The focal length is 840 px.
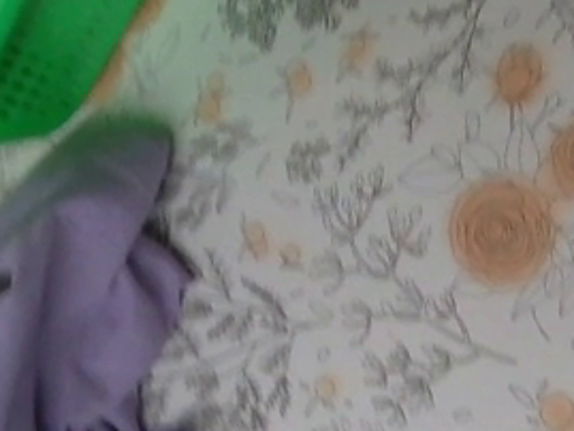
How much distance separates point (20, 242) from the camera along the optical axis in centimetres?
33.3

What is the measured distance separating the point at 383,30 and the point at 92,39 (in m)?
0.133

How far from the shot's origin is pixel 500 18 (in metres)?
0.292

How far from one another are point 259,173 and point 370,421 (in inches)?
4.33

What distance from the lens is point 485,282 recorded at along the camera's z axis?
11.67 inches

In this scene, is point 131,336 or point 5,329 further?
point 131,336

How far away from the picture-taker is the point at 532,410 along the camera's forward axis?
28.7 cm

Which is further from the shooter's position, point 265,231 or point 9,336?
point 265,231

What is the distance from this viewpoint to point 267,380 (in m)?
0.351

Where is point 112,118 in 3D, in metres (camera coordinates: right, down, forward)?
(-0.081, -0.046, 0.400)

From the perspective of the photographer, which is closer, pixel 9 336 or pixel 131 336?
pixel 9 336

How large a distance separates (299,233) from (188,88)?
87 mm

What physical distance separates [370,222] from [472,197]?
44mm

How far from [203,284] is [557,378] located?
0.519 ft

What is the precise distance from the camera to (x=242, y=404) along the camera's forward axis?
1.174ft

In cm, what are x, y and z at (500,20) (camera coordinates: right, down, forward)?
(7.7, -7.0, 29.2)

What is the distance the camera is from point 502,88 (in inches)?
11.48

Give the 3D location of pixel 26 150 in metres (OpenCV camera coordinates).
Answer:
(-0.130, -0.033, 0.433)

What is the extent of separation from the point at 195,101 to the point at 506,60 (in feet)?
0.471

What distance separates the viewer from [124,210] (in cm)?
34.6

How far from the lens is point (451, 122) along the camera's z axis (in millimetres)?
303
